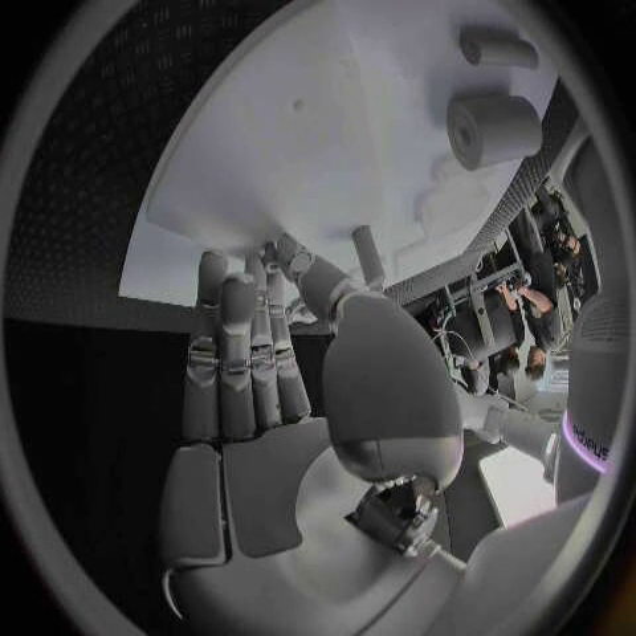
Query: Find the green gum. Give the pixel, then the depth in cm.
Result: Not in view.
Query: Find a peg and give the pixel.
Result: (370,253)
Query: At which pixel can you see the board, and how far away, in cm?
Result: (331,119), 5.7 centimetres
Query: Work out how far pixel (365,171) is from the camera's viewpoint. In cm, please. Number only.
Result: 8.6
